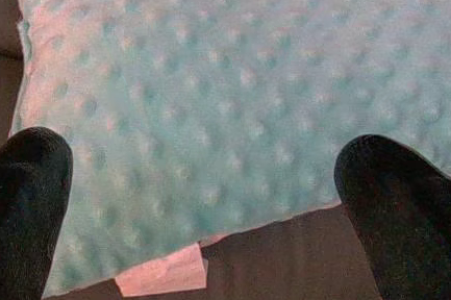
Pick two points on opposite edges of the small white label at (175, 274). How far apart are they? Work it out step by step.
True span ~ 5.0 cm
Endpoints: (122, 295), (206, 263)
Apparent span = sqrt((206 - 122)**2 + (295 - 263)**2) = 90 px
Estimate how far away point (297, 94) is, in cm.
21.1
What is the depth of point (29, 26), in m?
0.244
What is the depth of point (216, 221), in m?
0.197
